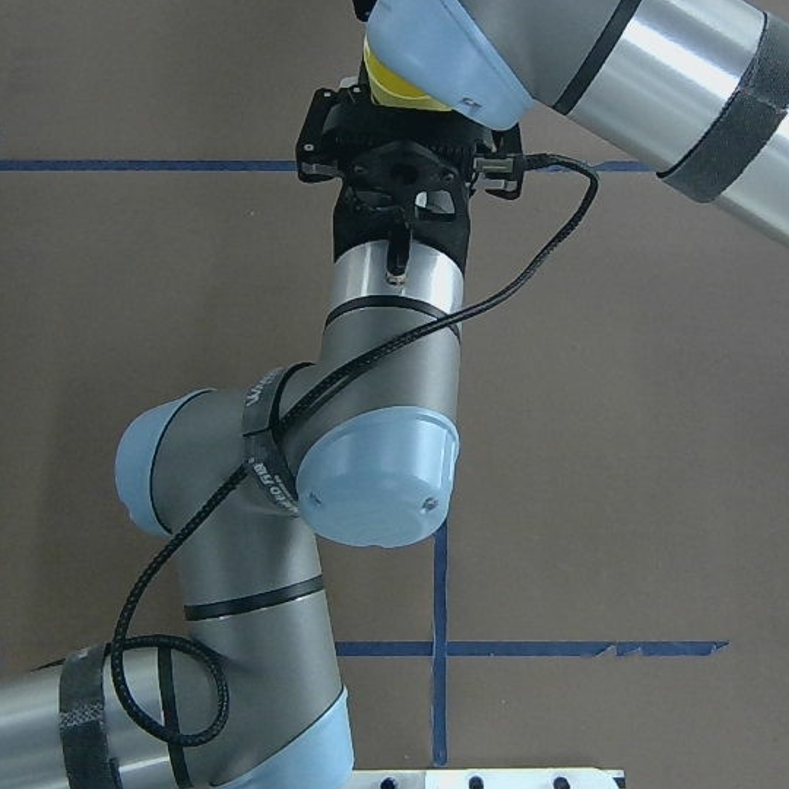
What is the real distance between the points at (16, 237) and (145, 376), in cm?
17.1
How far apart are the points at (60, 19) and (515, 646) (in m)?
0.686
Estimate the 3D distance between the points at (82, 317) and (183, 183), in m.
0.143
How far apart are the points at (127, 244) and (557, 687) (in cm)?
49.9
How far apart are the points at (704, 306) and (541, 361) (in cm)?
14.7
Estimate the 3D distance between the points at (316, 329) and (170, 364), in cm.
12.1
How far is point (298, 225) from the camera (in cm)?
87.8
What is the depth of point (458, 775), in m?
0.714
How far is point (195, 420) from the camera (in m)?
0.547
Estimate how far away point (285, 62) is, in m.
0.934
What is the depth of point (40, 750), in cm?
49.3
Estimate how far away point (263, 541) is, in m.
0.533
